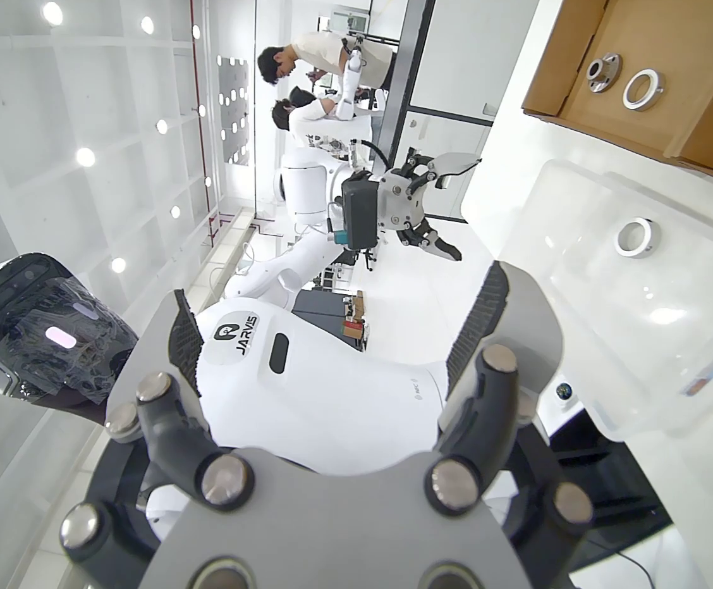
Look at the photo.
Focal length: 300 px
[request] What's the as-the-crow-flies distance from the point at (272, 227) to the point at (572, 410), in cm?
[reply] 640.9 cm
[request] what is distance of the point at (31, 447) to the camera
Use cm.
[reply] 305.6 cm
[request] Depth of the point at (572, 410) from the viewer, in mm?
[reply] 863 mm
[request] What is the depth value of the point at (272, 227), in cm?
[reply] 648.4 cm
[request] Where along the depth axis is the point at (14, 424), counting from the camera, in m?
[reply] 2.844 m
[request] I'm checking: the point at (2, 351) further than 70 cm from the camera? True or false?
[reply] false
